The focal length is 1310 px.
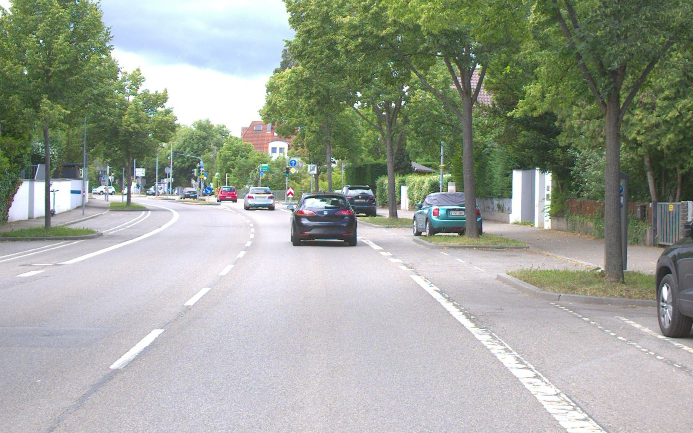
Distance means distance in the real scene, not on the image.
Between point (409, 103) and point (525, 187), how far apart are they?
7562 mm

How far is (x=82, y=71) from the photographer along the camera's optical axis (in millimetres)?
39434

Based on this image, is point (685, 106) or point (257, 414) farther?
point (685, 106)

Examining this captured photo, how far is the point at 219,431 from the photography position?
27.6 feet

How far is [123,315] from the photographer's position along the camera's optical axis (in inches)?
616

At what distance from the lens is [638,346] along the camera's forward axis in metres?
13.0

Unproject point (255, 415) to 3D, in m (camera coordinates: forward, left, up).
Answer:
(8.90, 0.62, -1.34)

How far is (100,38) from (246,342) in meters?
28.3

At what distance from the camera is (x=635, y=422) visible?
8.75m

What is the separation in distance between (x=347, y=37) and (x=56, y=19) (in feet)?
32.4

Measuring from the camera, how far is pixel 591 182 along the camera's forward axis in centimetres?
4126

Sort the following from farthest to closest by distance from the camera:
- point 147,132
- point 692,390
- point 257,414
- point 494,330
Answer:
1. point 147,132
2. point 494,330
3. point 692,390
4. point 257,414

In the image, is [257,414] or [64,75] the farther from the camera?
[64,75]

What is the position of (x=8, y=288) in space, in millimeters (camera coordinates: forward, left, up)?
(19967, 5133, -1091)

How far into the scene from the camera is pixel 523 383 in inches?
415

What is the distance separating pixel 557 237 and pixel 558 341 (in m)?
25.3

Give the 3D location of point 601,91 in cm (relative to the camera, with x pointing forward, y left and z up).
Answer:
(1936, -377, 183)

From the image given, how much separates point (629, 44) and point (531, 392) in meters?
9.19

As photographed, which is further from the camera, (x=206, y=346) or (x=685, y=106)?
(x=685, y=106)

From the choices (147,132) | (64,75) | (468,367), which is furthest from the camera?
(147,132)

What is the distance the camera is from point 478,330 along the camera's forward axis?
14285 millimetres

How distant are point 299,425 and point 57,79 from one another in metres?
32.6

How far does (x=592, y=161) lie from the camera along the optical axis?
133ft
